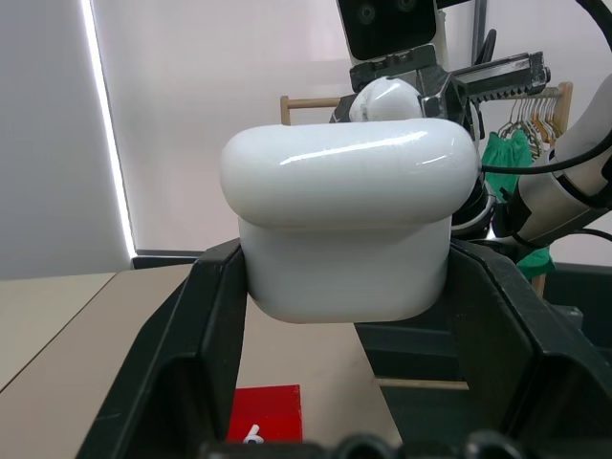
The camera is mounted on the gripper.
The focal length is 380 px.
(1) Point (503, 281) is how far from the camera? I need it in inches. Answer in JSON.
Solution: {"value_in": 2.8}
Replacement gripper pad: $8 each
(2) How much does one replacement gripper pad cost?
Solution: $8 each
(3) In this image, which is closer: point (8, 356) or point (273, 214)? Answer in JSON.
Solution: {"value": "point (273, 214)"}
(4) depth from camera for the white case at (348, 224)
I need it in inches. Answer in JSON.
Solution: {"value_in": 3.1}
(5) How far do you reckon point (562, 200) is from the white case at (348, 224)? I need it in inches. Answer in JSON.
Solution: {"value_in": 10.8}
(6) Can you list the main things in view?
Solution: In view are a glossy white rounded object, dark gripper fingers, a red square with a white marking, a tabletop, another robot arm, a wooden rack with hangers and green cloth, and pale blinds or panels behind.
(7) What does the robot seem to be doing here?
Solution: It seems to be holding an object in its gripper above a table, perhaps to move it or set it down.
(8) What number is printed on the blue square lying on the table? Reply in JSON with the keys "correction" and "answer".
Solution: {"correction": "The square on the table is red, not blue.", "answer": "A white number that looks like a 6, partly cut off from view"}
